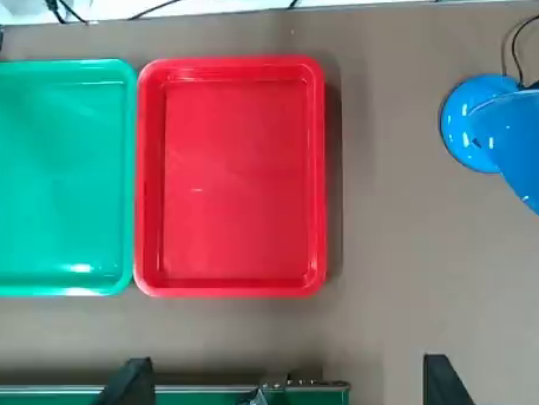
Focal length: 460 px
Prompt: Is the red tray at pixel x=230, y=196's width bigger than 15 centimeters?
Response: Yes

Prompt: How far off is the green tray at pixel x=41, y=198 from whoever took this picture (cm)?
Response: 66.2

Prompt: From this vantage point, how far off is the red tray at pixel x=230, y=196 (cm)?
Response: 64.9

